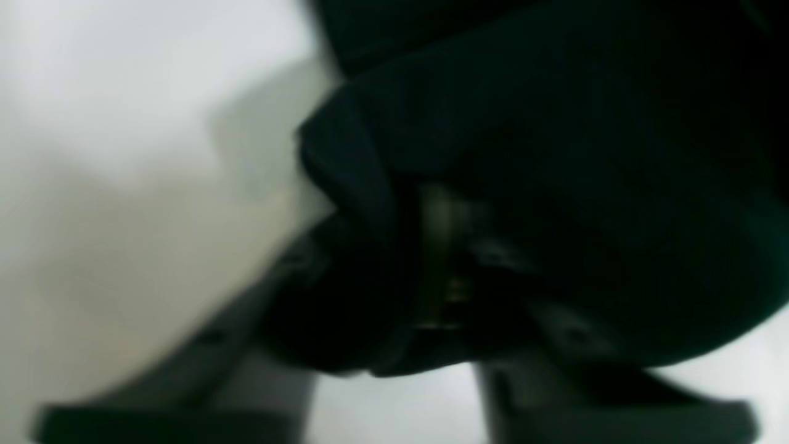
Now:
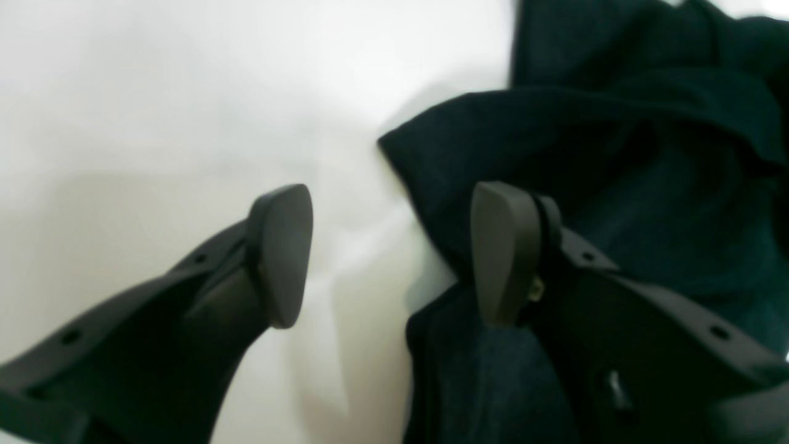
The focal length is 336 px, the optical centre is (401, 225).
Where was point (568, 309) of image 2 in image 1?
on the gripper
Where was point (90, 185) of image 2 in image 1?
out of view
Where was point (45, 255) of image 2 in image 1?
out of view
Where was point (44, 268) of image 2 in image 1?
out of view
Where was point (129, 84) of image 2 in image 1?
out of view
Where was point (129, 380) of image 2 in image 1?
on the gripper
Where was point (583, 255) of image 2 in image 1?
on the gripper
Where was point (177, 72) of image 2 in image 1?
out of view
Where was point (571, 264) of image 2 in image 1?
on the gripper
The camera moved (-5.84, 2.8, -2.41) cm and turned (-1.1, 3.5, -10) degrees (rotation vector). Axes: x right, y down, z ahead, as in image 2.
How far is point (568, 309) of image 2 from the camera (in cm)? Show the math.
In image 1: it moves with the camera, so can't triangulate
Depth by eye ≈ 7.7 cm
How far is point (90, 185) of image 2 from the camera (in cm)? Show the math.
In image 1: out of view, so can't triangulate
Depth by eye ≈ 11.1 cm
